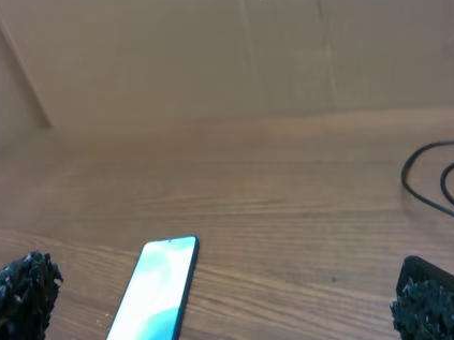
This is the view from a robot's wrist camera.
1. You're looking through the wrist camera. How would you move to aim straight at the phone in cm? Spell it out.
left: eight centimetres / down: twenty-three centimetres
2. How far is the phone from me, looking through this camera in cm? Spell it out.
thirty-five centimetres
